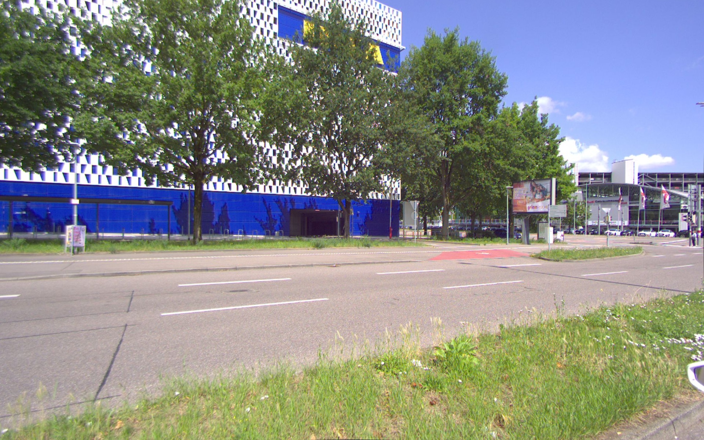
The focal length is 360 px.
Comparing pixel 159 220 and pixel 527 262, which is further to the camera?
pixel 159 220

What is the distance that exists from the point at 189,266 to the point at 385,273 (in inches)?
267

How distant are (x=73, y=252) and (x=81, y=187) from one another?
60.2 ft

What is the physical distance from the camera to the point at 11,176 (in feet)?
89.5

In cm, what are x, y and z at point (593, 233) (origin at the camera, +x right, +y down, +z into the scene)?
(3900, 173, 5901)

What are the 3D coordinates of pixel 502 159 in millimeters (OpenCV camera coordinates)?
(13438, -5546, 32848)

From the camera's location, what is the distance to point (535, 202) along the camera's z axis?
30028 mm

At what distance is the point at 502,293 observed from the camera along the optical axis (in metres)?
7.80

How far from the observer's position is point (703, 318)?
16.6 feet

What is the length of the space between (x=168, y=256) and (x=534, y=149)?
36865mm

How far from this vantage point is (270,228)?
38.9 m

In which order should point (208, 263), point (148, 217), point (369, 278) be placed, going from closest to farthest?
point (369, 278), point (208, 263), point (148, 217)

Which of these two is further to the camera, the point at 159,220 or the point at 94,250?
the point at 159,220

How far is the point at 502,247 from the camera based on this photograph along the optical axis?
80.4 feet

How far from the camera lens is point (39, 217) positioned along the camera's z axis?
2826 cm

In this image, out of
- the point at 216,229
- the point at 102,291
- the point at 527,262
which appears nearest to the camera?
the point at 102,291

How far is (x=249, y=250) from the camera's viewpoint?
17.9m

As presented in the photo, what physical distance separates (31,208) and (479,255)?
33.0 metres

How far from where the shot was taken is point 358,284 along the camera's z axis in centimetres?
892

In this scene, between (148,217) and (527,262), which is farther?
(148,217)

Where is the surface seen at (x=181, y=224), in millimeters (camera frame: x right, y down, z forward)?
(-16234, 181, 33904)

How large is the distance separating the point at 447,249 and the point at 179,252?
15163mm

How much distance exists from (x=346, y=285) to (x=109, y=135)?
15872 mm
